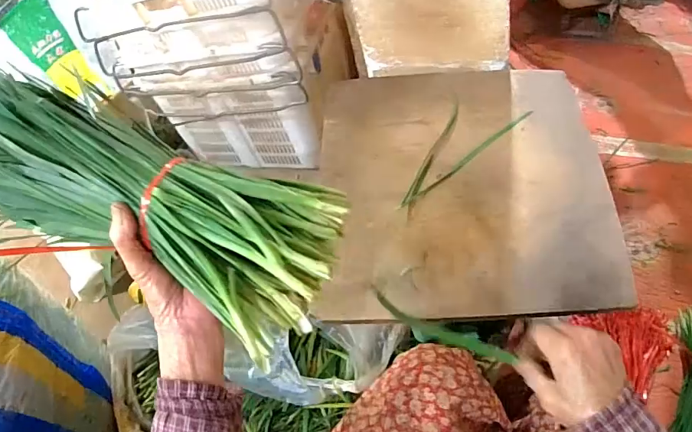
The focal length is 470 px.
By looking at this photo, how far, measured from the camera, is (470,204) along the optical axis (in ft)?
2.03

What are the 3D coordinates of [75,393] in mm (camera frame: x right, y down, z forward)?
(-436, 295, 641)

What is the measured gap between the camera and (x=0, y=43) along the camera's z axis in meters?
1.02

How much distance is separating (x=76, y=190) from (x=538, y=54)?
1.45 metres

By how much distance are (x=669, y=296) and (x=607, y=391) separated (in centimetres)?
72.9

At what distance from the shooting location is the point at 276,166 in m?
1.24

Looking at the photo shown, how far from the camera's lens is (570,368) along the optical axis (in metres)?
0.33

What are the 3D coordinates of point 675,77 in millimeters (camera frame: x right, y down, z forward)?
(1098, -446, 1218)

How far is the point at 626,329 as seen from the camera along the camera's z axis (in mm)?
772

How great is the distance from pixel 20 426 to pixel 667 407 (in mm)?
1111

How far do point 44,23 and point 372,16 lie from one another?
1.03 meters

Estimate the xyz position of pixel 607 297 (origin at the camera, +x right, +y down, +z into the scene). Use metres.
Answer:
(0.334, 0.099, 0.524)

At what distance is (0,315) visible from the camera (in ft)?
1.75

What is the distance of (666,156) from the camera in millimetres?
1052

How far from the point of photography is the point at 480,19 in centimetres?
71.2

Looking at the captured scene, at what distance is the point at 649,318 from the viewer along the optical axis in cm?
78.9
